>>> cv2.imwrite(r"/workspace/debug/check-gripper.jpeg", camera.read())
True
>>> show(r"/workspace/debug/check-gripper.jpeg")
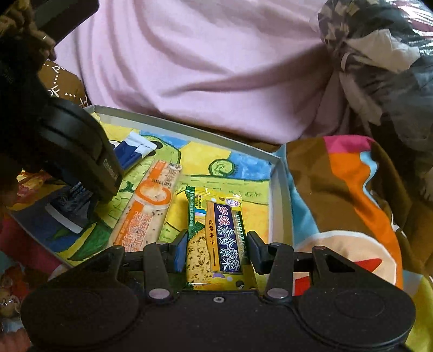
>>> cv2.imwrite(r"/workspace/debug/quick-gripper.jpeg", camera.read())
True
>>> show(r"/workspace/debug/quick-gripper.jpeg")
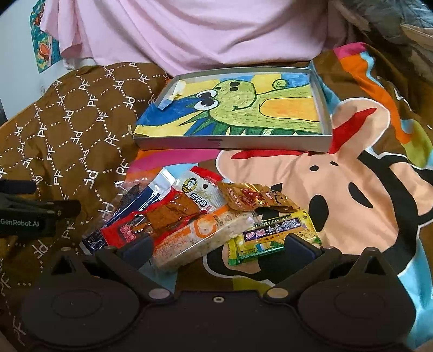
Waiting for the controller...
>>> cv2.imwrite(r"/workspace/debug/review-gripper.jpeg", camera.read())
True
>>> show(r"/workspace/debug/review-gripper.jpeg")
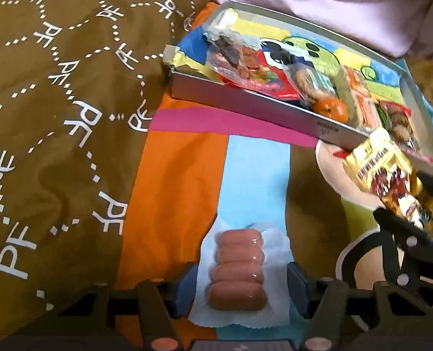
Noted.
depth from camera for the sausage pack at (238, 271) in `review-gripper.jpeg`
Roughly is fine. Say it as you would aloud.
one hundred forty-four millimetres
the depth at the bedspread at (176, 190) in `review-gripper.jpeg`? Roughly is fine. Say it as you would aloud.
two hundred three millimetres
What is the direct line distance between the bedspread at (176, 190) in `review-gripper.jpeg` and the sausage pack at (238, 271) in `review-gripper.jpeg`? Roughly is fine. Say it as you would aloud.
eighty-six millimetres
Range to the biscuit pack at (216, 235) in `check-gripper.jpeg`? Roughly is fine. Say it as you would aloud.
one hundred thirty-four millimetres
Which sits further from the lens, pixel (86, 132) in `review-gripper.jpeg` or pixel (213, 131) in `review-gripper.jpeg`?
pixel (213, 131) in `review-gripper.jpeg`
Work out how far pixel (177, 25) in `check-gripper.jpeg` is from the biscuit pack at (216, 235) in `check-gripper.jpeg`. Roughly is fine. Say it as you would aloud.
four hundred thirty-three millimetres
